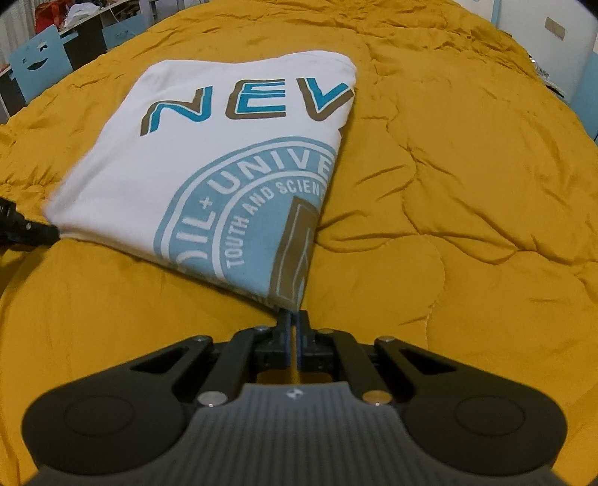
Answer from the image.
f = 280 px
quick q: the quilt at pixel (467, 194) under 5 inches from the cam? Reply YES or NO.
Answer:
NO
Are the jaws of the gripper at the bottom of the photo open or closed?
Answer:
The gripper's jaws are closed.
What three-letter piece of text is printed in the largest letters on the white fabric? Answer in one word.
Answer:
NEV
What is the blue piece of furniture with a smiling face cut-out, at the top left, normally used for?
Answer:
Sitting on
